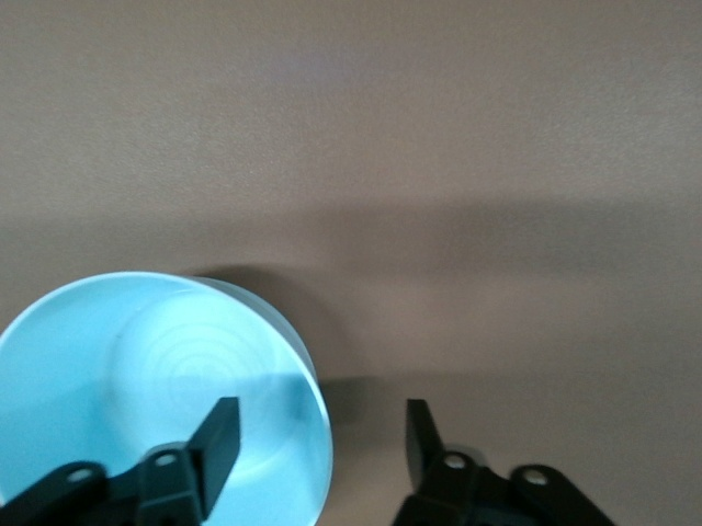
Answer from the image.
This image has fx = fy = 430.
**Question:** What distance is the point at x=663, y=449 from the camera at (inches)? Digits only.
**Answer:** 7.2

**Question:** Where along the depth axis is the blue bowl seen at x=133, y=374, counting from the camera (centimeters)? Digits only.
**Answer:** 17.8

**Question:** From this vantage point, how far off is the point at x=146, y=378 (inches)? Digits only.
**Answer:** 7.0

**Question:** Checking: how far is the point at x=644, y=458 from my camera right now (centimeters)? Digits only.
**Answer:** 18.3

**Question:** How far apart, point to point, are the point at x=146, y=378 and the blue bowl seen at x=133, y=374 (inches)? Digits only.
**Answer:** 0.2

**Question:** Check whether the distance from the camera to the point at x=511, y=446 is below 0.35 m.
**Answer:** yes

